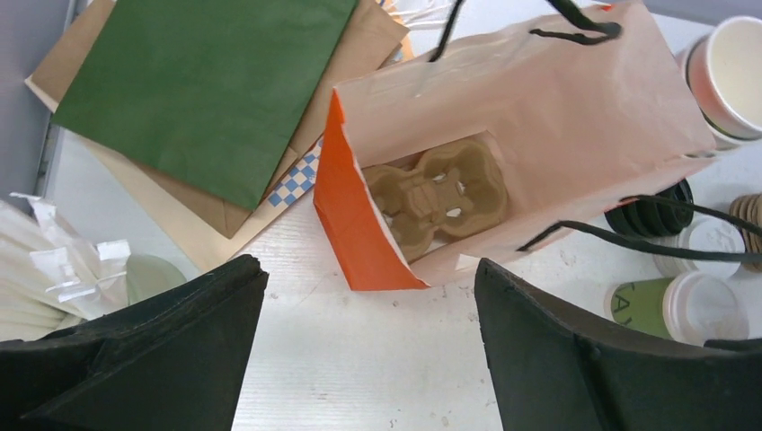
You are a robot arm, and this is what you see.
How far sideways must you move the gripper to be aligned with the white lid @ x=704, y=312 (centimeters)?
Right: 34.1cm
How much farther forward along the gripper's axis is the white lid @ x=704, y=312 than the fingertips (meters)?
Approximately 0.100m
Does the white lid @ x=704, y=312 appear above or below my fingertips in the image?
Below
